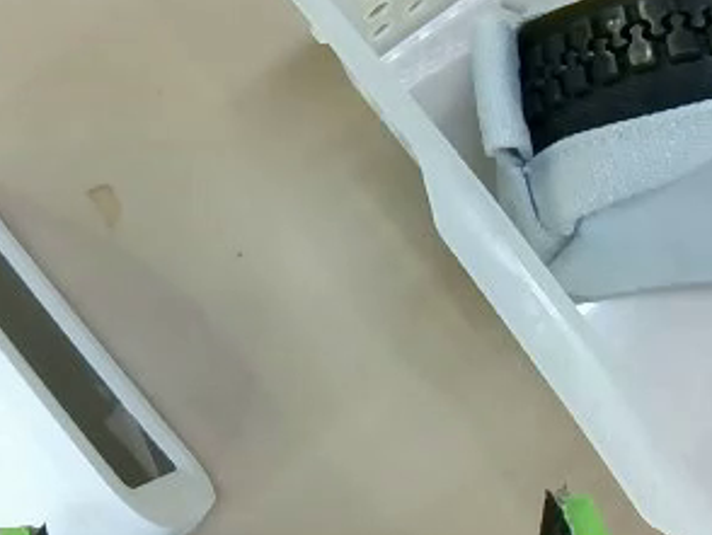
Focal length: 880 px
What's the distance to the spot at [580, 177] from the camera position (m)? 0.184 m
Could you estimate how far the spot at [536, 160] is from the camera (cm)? 19.1 cm
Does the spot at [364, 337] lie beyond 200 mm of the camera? Yes
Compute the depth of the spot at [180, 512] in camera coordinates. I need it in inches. 7.8 in
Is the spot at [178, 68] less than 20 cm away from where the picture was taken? No
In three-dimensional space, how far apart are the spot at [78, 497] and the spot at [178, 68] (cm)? 13.9 cm
